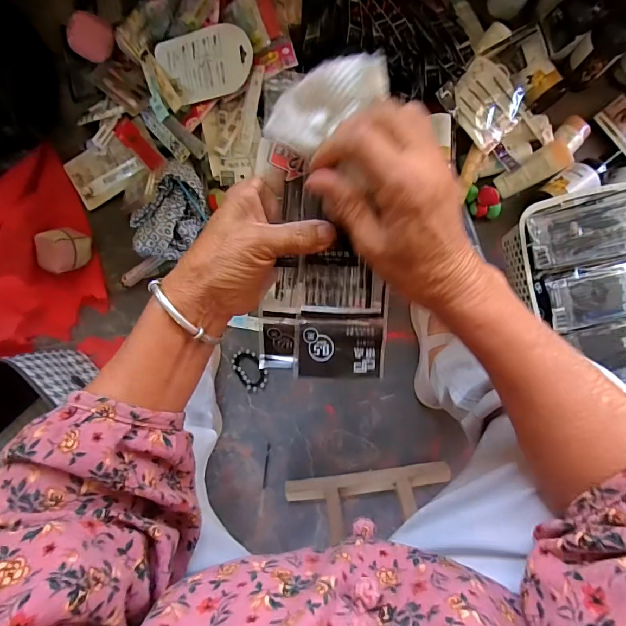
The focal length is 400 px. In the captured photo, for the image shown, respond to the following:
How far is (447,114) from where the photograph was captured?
0.693 metres

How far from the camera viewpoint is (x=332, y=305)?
285 mm

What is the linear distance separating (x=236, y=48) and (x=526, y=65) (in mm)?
497

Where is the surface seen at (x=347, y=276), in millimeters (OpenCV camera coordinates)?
(25, -25, 281)

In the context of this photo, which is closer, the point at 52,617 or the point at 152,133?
the point at 52,617

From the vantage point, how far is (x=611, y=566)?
0.687ft

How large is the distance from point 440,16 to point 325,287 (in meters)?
0.680

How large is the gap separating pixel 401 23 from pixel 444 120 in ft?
0.577

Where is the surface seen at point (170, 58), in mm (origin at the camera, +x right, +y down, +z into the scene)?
(-255, -454, 716)

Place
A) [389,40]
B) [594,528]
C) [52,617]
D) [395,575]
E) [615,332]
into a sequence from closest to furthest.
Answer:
[52,617]
[594,528]
[395,575]
[615,332]
[389,40]

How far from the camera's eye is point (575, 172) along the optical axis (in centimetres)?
68.7

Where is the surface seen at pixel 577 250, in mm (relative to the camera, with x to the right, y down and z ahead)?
(328, -78, 496)

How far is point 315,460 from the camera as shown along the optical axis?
74.2 cm

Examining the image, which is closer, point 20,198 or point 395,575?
point 395,575

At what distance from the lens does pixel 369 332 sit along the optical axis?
11.59 inches

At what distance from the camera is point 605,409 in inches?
8.90

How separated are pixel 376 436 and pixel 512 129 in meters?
0.608

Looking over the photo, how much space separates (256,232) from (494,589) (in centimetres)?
26.7

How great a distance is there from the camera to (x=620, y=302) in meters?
0.499

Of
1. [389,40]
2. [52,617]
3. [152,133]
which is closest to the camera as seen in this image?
[52,617]

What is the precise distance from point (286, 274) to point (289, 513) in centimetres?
60.7

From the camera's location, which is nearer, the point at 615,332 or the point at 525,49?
the point at 615,332

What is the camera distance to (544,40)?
68.1cm
